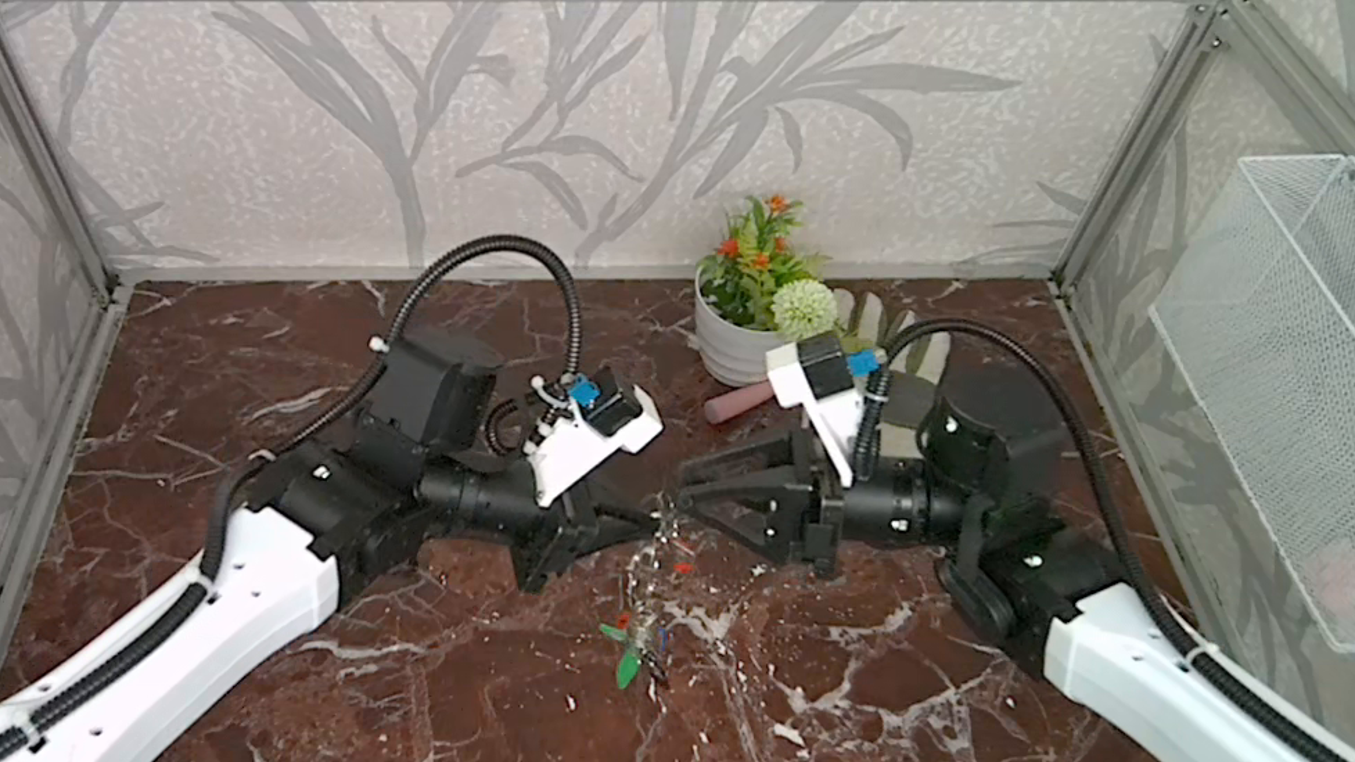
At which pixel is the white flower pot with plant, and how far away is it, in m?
(755, 293), 1.030 m
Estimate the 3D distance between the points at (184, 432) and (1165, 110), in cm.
109.8
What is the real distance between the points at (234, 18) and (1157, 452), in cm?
109.0
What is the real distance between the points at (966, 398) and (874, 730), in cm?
41.7
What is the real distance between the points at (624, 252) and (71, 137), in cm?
64.7
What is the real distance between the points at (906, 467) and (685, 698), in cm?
35.2
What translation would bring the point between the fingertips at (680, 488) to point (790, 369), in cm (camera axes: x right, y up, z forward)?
5.8, 8.1, -6.7
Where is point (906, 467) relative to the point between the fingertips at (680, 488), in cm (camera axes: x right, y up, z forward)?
14.4, 1.6, -2.3
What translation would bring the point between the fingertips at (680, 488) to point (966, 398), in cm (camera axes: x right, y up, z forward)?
15.5, 6.4, -9.0
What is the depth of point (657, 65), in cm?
107.9
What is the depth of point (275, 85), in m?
1.081
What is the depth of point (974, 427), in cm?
58.6
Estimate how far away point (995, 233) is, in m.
1.252
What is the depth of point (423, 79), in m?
1.083
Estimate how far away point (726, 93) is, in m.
1.103
